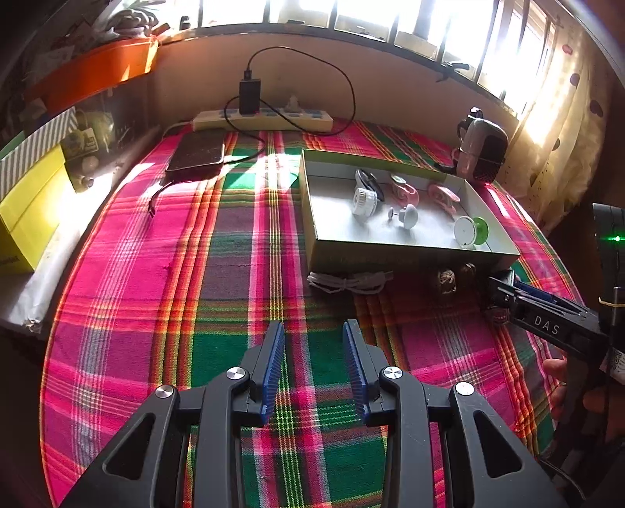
depth from camera for pixel (495, 231) 238 mm.
Please give distance of pixel (303, 225) from pixel (315, 400). 147 mm.
From this vantage point, how far off is pixel (315, 400)? 127 mm.
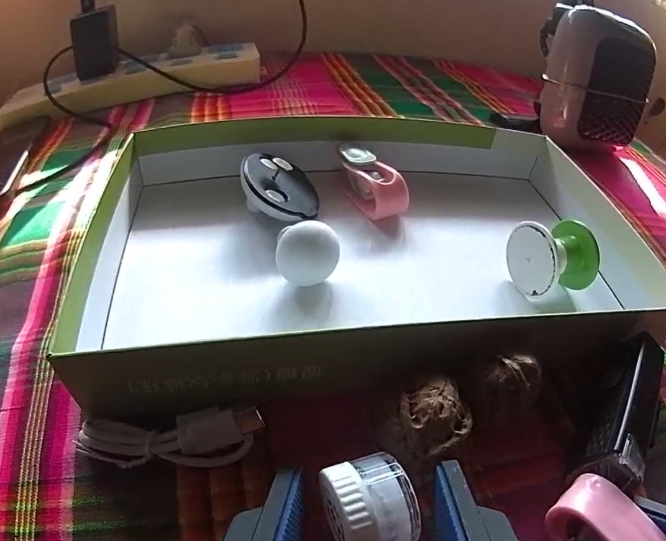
depth from camera for pixel (328, 530) 110 mm.
Please give distance of pixel (287, 168) from pixel (605, 15). 291 mm.
From this vantage point, how far off is pixel (161, 62)? 366 mm.
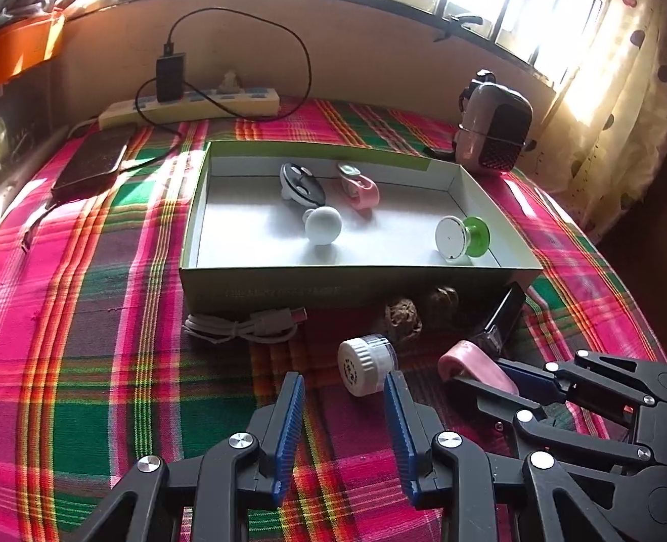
depth from camera for pixel (199, 194) 192 mm.
Please give distance of pixel (199, 194) from pixel (119, 134). 222 mm.
From this vantage point, how far off is pixel (119, 134)? 282 mm.
